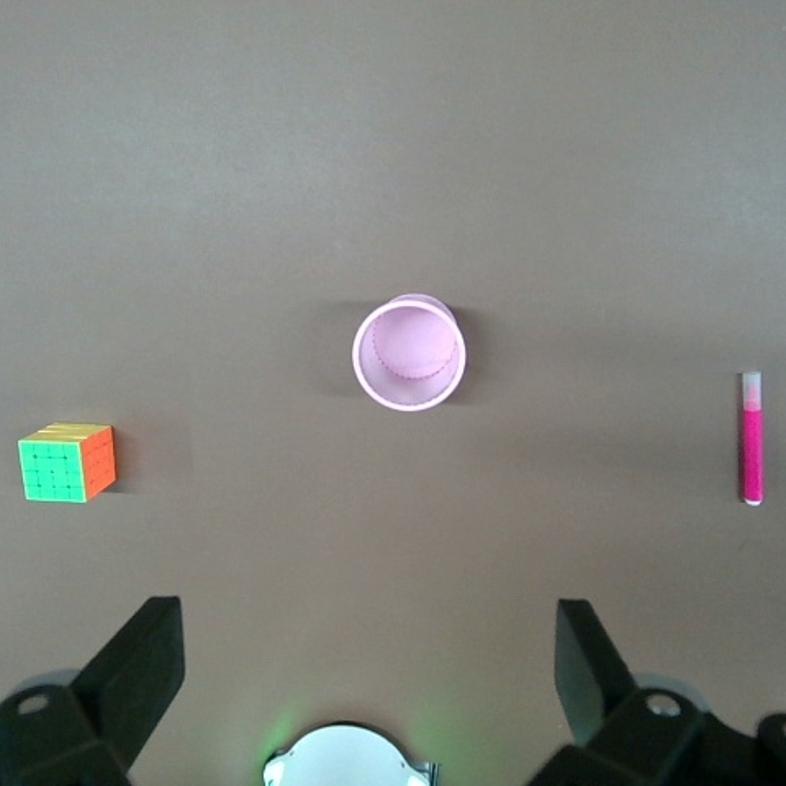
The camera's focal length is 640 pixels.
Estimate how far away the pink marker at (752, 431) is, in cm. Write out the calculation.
Real size ≈ 13.0 cm
Edge pixels: (751, 372), (754, 505)
Size in the image = sqrt((754 - 751)^2 + (505 - 372)^2) = 133 px
Depth = focal length * real size / size in the image = 640 * 13.0 / 133 = 62.6 cm
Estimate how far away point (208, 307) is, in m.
0.60
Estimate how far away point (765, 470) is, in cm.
61.1
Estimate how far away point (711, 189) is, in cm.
55.3
